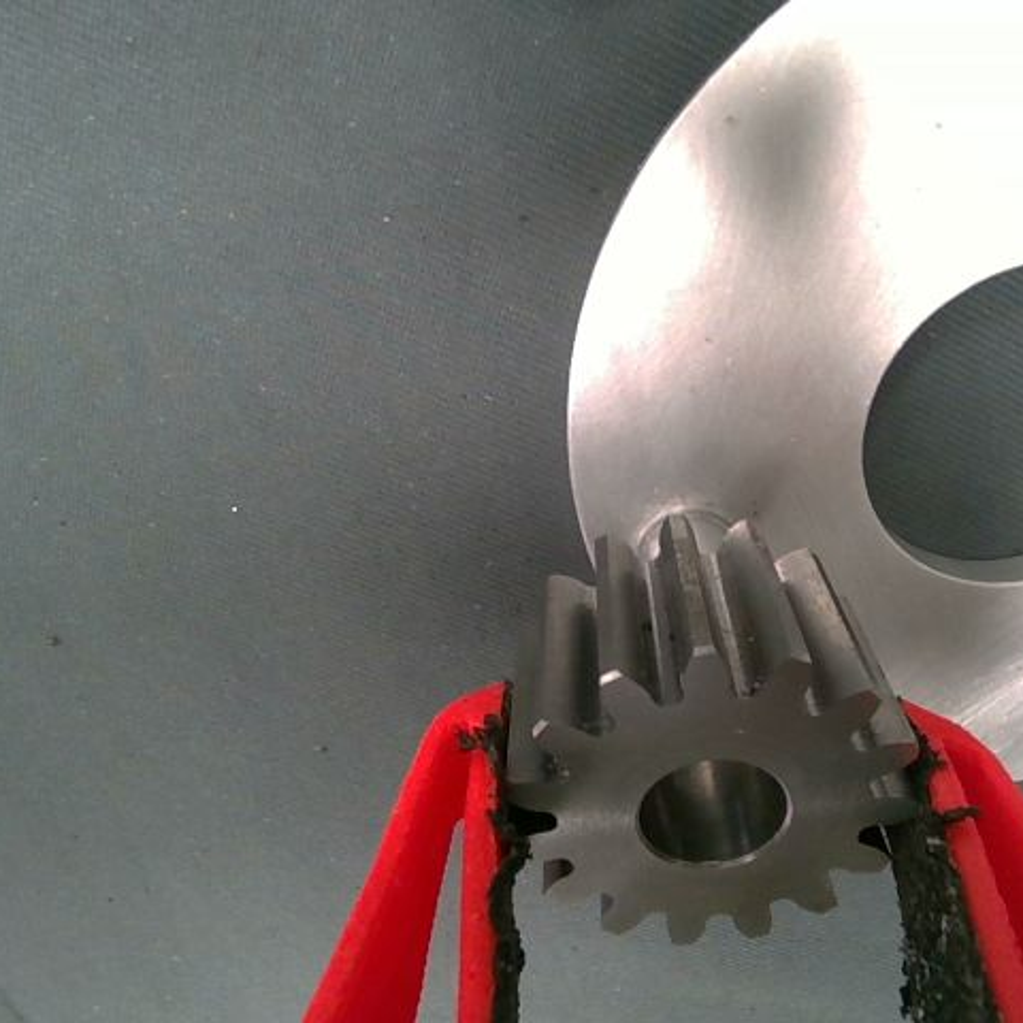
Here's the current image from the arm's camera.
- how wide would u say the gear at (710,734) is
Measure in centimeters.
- Just about 3.6 centimeters.
